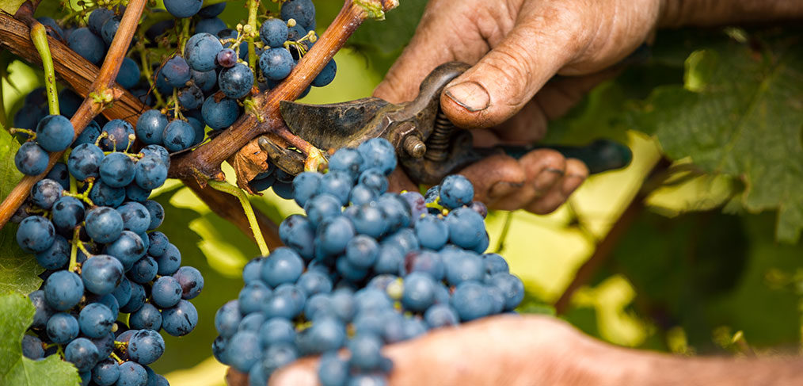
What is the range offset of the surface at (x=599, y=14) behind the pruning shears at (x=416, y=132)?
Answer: 8.1 cm
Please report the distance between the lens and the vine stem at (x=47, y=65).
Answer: 41.7 cm
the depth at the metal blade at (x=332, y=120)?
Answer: 46.3 cm
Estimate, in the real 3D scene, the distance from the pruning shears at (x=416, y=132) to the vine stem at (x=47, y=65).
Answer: 16.8 cm
